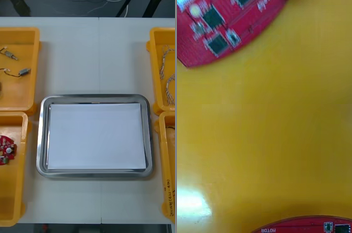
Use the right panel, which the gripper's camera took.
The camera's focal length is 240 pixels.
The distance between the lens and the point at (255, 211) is 12.0 cm.
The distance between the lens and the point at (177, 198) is 11.6 cm.
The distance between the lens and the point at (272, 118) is 10.5 cm.
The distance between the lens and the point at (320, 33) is 9.5 cm.
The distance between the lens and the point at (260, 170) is 11.3 cm.
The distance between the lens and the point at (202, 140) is 10.7 cm.
